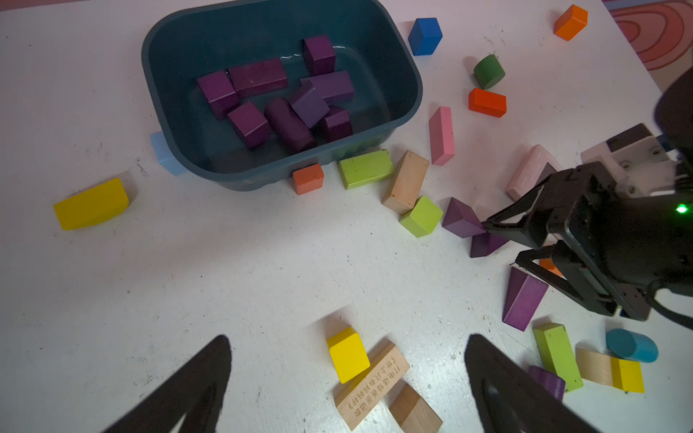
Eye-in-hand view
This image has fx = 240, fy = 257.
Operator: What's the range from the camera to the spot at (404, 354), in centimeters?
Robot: 24.8cm or so.
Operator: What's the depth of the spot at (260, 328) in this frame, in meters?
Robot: The depth is 0.230m.
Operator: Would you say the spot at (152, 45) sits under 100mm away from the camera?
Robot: No
